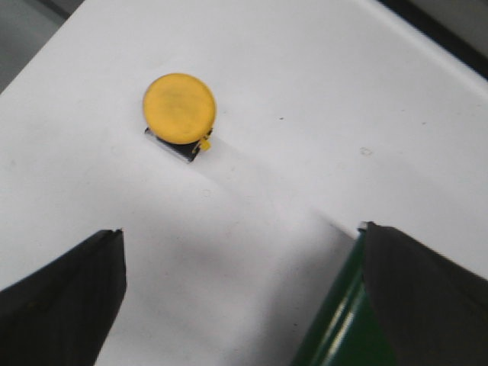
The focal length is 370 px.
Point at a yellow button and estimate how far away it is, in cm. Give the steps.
Pixel: (181, 109)
Edge pixels: (147, 89), (211, 131)
Apparent size = √((211 − 147)² + (131 − 89)²) = 77 px
Actual size ≈ 3.9 cm
Depth = focal length × actual size ÷ apparent size = 370 × 3.9 ÷ 77 = 18.7 cm
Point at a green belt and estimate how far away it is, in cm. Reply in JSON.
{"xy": [343, 324], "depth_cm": 19.6}
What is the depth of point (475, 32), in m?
0.299
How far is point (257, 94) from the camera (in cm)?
28.2
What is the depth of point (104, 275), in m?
0.100
